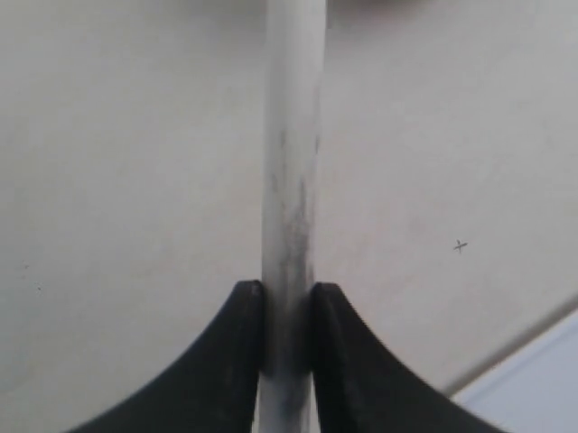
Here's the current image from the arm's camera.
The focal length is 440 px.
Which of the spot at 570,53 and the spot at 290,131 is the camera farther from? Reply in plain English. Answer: The spot at 570,53, I'd say.
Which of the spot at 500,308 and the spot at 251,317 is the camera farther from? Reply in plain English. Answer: The spot at 500,308, I'd say.
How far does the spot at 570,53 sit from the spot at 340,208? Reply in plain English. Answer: Roughly 17.6 centimetres in a straight line.
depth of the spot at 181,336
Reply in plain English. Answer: Depth: 28.6 centimetres.
